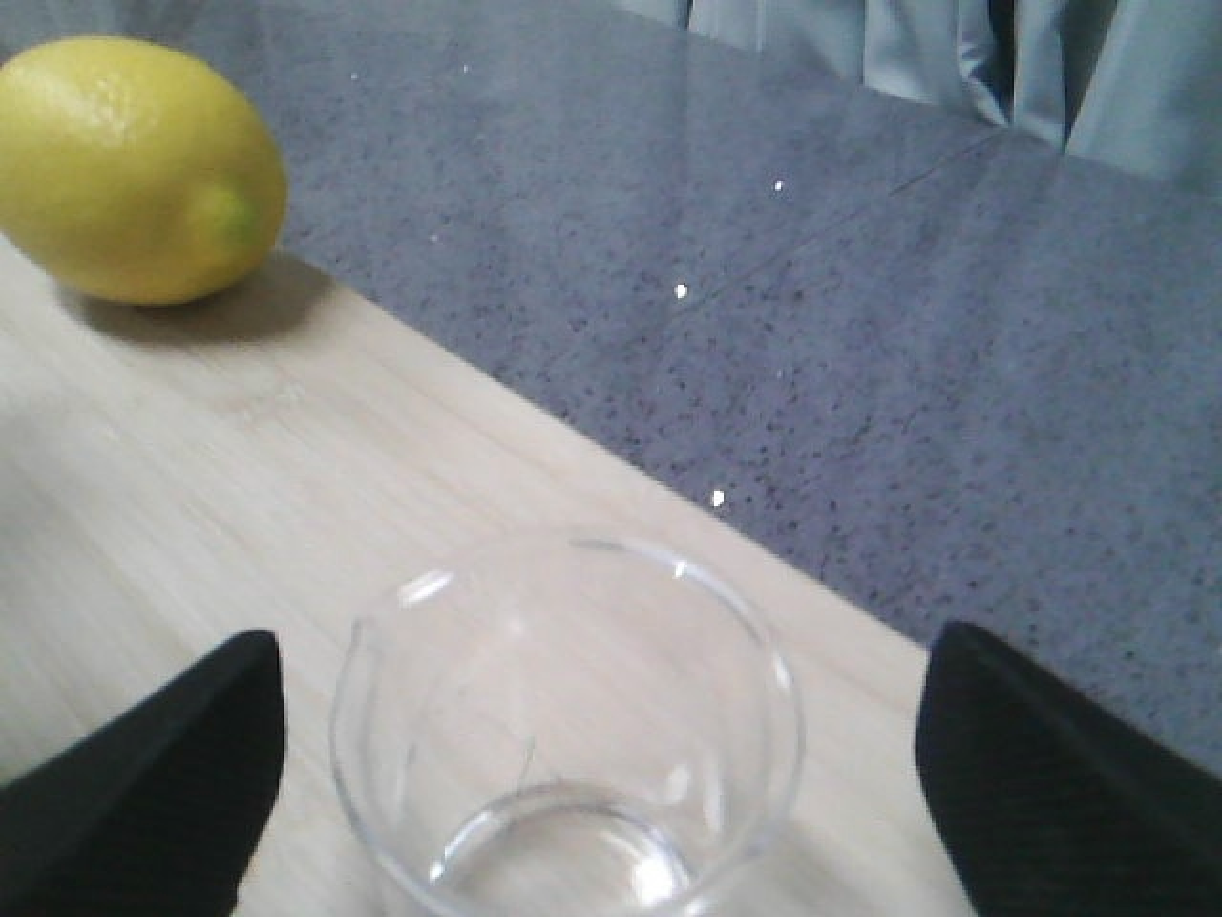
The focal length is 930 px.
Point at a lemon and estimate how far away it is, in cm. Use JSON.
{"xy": [142, 170], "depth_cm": 21.8}
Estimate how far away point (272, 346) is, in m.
0.248
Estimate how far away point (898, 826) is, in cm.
15.3
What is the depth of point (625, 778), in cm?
15.7
